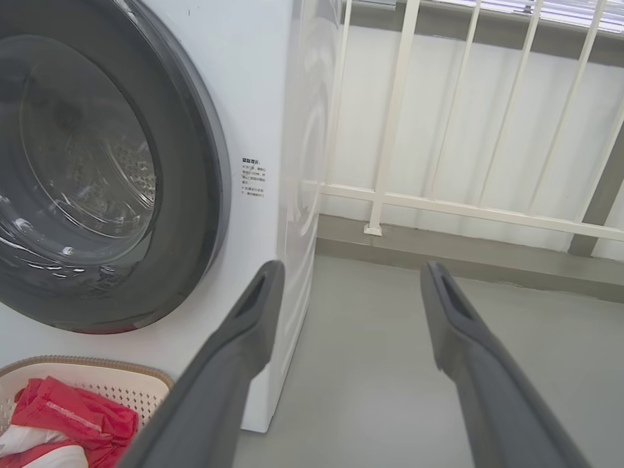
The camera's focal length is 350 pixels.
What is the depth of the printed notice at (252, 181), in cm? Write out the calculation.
Real size ≈ 4.6 cm
Endpoints: (252, 196), (254, 159)
Apparent size = √((254 − 252)² + (196 − 159)²) = 37 px
Depth = focal length × real size / apparent size = 350 × 4.6 / 37 = 43.5 cm
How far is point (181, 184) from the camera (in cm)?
40.7
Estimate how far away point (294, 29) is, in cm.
37.8
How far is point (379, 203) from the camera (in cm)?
136.5
